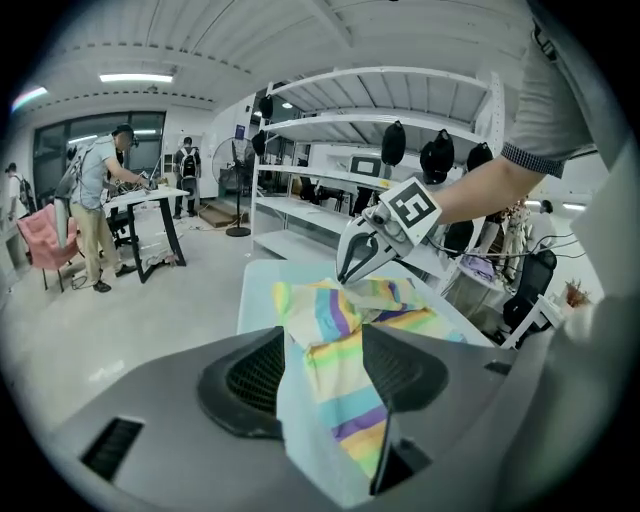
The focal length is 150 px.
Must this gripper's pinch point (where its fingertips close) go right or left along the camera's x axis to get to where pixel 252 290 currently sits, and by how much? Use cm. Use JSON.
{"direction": "left", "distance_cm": 17.2}

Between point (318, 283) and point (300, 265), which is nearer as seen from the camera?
point (318, 283)

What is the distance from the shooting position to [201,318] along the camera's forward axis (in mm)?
849

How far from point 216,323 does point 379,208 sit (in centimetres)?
116.0

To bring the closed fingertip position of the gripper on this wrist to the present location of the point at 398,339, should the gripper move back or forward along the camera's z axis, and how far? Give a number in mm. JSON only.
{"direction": "back", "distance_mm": 49}

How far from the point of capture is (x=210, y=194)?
129.27 inches

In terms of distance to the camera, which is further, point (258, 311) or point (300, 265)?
point (300, 265)

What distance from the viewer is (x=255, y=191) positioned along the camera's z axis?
1566 mm

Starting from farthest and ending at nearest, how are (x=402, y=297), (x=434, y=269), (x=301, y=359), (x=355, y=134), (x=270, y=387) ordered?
(x=355, y=134) > (x=434, y=269) > (x=402, y=297) > (x=301, y=359) > (x=270, y=387)

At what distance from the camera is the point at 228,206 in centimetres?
295.2

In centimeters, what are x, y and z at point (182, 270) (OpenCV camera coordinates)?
(-139.3, 15.7, 120.1)

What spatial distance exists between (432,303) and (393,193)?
410mm

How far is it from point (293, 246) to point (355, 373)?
1621 millimetres

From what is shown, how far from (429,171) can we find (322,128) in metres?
0.966

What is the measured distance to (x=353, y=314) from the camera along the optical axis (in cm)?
29.3

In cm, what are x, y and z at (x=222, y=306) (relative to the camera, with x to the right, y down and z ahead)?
(-74.8, 39.3, 99.6)

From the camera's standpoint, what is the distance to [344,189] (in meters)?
2.309

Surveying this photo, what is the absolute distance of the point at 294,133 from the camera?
51.91 inches

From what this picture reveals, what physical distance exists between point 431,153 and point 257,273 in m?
0.991

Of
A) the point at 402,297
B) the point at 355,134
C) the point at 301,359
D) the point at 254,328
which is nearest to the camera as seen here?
the point at 301,359

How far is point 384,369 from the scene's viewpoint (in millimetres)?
68

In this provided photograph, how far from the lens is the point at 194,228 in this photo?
2087 millimetres

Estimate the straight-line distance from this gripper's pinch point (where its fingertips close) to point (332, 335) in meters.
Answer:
0.171

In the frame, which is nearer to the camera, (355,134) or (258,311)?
(258,311)

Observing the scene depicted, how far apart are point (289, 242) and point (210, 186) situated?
327.3 cm

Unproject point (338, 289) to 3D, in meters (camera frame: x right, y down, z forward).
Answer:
(0.046, 0.091, 0.387)

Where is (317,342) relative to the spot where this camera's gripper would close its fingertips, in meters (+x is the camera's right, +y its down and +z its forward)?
(-0.014, 0.095, 0.123)
